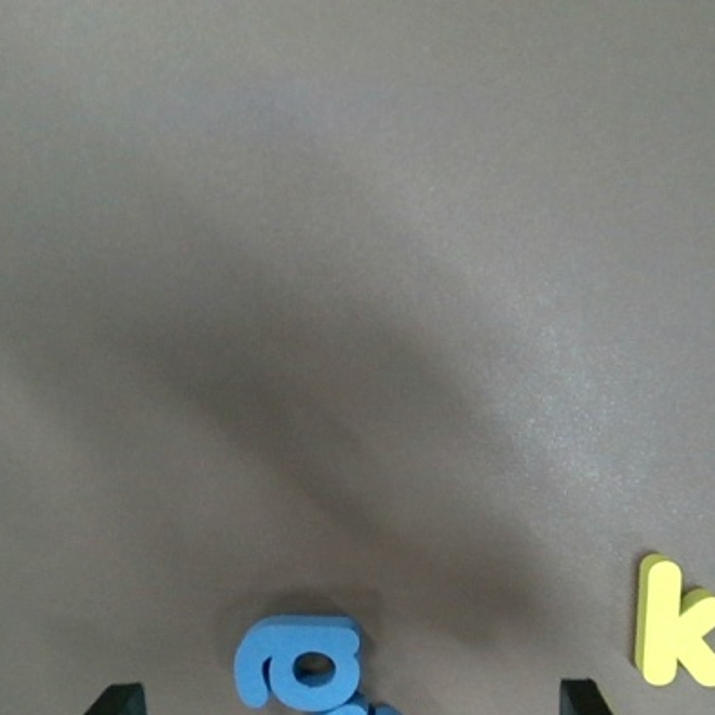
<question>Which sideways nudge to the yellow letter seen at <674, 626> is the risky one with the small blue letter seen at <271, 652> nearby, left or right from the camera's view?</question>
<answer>left</answer>
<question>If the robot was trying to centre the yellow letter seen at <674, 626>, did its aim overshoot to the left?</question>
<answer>yes</answer>
